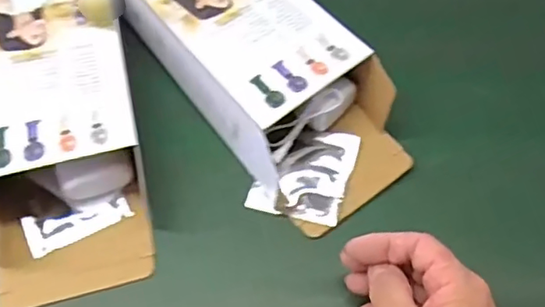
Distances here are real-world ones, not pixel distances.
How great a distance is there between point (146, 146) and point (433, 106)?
0.28 meters

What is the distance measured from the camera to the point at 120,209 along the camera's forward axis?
1.324 feet

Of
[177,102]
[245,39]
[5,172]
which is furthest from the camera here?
[177,102]

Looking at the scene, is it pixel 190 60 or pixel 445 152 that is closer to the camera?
pixel 190 60

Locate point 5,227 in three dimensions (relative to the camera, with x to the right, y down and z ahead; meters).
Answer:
(-0.172, 0.048, 0.404)

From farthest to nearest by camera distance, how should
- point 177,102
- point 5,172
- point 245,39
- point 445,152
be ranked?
point 445,152 > point 177,102 > point 245,39 > point 5,172

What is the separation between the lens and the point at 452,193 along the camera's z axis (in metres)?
0.55

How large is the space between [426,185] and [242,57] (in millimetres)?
247

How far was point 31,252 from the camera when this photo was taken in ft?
1.28

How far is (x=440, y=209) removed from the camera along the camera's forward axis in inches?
21.57

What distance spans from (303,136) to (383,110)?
6.2cm

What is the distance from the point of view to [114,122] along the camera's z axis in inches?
15.08

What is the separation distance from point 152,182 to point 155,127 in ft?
0.15

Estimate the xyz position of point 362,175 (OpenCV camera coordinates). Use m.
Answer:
(0.063, 0.016, 0.404)

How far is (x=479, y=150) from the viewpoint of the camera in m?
0.54

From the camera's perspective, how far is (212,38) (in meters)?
0.41

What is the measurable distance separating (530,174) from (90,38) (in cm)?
38.5

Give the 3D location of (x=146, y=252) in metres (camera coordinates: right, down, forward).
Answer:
(-0.080, 0.064, 0.390)

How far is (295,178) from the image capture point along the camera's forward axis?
1.313 ft

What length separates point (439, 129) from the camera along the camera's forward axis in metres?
0.55

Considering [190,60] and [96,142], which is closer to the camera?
[96,142]

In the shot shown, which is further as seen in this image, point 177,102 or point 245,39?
point 177,102

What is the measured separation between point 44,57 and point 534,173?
411 mm
